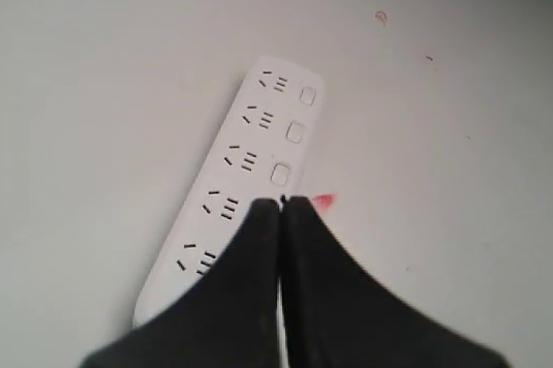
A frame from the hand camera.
side-to-side offset of the power strip seen at x=254, y=160 from fingertips
Report lengths in cm. Return JSON. Positive means right.
Answer:
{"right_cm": -1.8}
How far does the hand need to go straight ahead to be even with the power strip seen at x=254, y=160, in cm? Return JSON.
Answer:
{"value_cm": 27.4}
